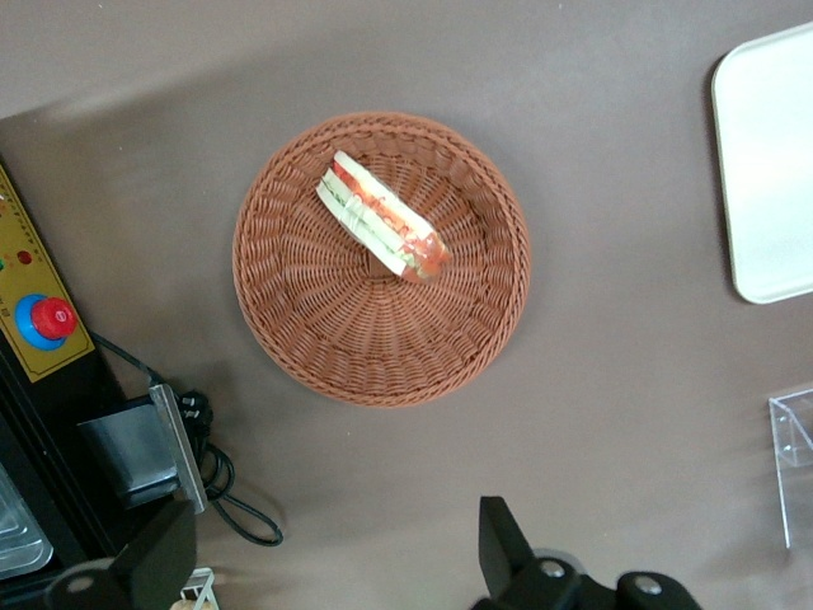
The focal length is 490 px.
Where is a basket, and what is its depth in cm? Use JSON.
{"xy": [381, 342], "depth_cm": 55.3}
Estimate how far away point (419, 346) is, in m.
0.552
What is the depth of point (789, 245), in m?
0.528
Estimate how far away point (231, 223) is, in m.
0.532
